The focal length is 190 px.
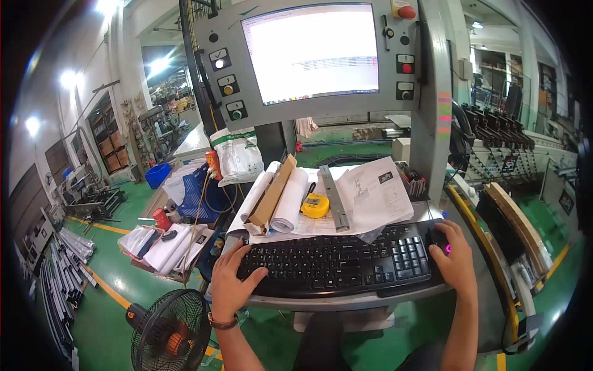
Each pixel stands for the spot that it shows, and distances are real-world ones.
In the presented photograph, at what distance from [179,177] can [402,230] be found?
1061 millimetres

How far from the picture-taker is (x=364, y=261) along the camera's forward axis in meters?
0.350

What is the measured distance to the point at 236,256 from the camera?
0.371 metres

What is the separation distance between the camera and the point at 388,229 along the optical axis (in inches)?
15.71

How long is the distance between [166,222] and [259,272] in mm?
984

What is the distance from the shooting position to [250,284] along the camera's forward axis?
1.096 ft

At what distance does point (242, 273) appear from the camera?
0.375 m

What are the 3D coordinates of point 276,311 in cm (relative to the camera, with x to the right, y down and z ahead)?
(-19.2, 96.3, 124.4)

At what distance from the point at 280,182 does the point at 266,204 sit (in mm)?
105

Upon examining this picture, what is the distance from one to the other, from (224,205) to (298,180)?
99.6cm

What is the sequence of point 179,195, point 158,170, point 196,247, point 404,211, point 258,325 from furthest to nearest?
point 158,170 > point 258,325 > point 179,195 > point 196,247 > point 404,211

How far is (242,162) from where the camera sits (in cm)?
80.2

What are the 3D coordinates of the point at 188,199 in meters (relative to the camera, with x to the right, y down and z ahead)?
(-0.666, 0.072, 0.978)

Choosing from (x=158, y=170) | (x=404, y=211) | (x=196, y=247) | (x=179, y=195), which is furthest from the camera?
(x=158, y=170)

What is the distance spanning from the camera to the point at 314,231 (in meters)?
0.430

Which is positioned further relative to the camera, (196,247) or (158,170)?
(158,170)

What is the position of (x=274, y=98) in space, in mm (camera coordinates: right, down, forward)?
(-79, -257, 506)

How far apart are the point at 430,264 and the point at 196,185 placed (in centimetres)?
105.2

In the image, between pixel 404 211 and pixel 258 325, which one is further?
pixel 258 325

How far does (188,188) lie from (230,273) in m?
0.776

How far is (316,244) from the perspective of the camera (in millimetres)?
406

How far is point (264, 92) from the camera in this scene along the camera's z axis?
49.3 centimetres

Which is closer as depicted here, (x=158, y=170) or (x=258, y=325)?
(x=258, y=325)
